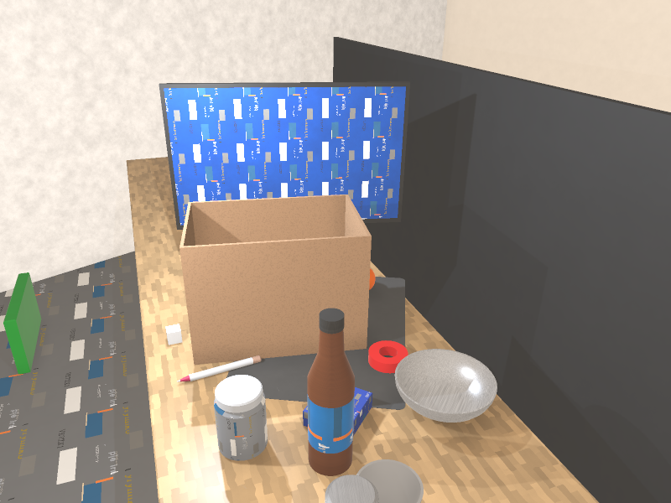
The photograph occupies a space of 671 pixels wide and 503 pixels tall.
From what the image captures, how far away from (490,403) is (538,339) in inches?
18.86

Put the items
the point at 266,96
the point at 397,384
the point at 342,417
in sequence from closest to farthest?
the point at 342,417 < the point at 397,384 < the point at 266,96

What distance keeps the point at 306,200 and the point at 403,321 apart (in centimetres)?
29.8

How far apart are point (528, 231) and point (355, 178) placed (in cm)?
40.0

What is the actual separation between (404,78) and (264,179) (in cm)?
63.5

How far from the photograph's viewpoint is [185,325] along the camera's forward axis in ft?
3.408

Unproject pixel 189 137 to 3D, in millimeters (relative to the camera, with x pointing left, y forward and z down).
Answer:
(314, 1176, -244)

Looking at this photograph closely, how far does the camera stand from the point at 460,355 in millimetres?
893

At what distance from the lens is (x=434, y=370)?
2.953 ft

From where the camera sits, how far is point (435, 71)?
1.454 meters

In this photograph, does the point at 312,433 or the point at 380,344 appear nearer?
the point at 312,433

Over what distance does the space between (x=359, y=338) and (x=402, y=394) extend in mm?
178

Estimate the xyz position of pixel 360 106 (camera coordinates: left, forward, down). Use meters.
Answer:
(-0.054, 1.188, -0.315)

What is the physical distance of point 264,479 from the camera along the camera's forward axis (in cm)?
71.6

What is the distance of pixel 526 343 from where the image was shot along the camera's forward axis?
1255mm

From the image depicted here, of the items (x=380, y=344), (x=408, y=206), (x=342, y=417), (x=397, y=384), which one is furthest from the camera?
(x=408, y=206)

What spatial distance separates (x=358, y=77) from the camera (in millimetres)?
1937

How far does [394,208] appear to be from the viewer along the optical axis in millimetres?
1301

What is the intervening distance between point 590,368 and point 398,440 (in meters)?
0.506

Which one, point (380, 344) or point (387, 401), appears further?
point (380, 344)

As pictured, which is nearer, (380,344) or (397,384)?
(397,384)

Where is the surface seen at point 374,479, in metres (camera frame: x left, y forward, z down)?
(-0.046, 0.647, 0.269)

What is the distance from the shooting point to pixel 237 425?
0.710 meters
